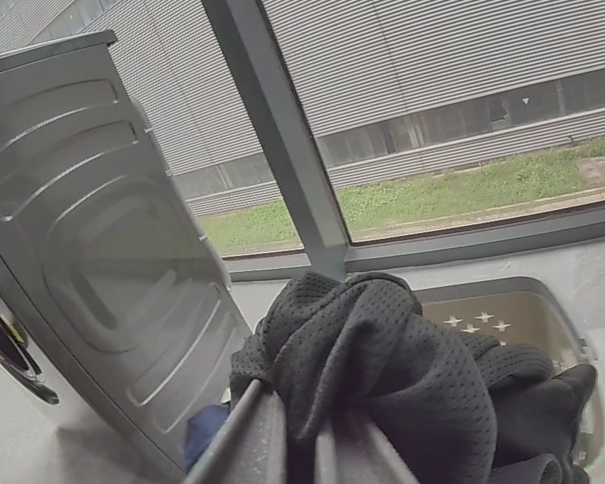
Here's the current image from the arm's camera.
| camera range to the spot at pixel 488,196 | 969 mm |
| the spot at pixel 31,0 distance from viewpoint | 999 mm |
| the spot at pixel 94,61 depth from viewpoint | 556 mm |
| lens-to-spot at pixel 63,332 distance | 494 mm |
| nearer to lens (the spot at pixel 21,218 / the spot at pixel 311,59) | the spot at pixel 21,218 |
